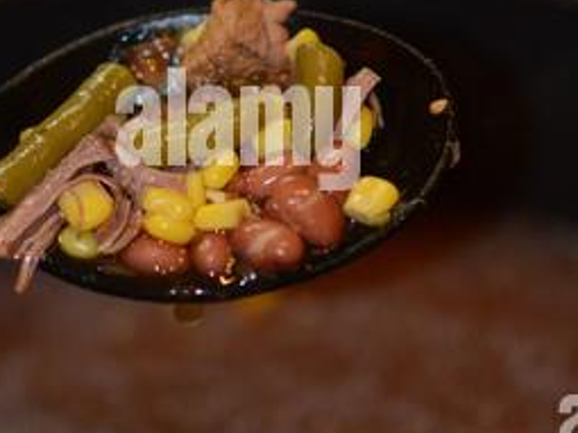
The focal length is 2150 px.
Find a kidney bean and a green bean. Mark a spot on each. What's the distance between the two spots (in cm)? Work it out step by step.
Kidney bean: pixel (307, 211), depth ≈ 36.6 cm
Green bean: pixel (55, 134), depth ≈ 38.7 cm
Gap in the image plane ≈ 4.7 cm
Depth gap = 38.7 - 36.6 = 2.1 cm
Distance = √(gap in the image plane² + depth gap²) = √(4.7² + 2.1²) = 5.1 cm
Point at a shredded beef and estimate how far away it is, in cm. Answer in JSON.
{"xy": [243, 44], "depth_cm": 39.1}
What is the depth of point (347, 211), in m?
0.373
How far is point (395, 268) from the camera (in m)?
0.484
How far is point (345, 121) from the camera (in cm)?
38.4
